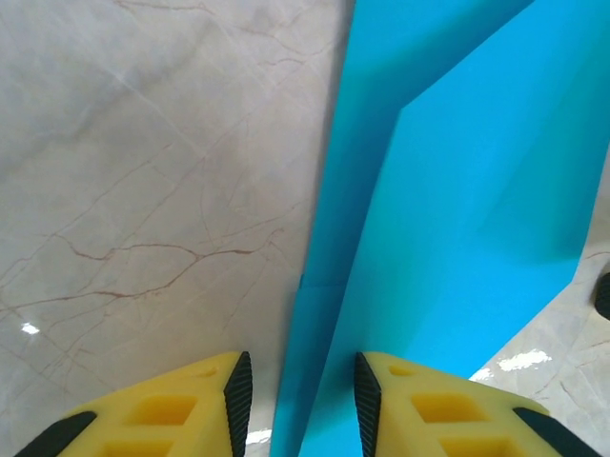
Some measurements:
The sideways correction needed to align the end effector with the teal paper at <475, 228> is 0.048 metres right.
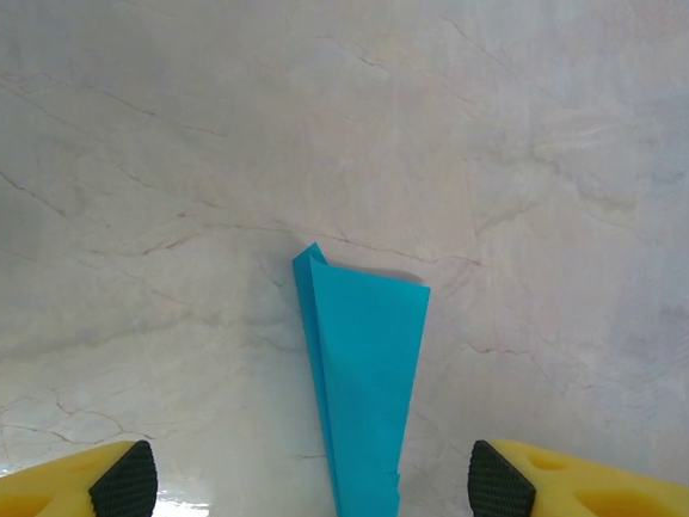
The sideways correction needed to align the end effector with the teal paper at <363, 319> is 0.026 metres right.
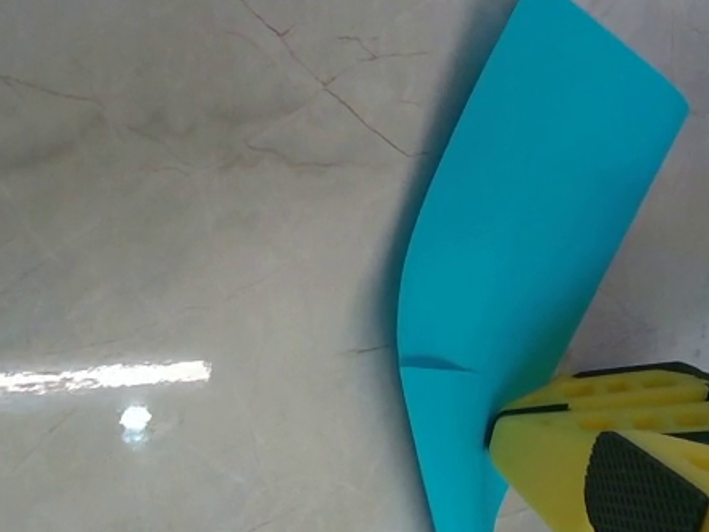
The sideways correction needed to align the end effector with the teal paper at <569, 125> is 0.082 metres right.
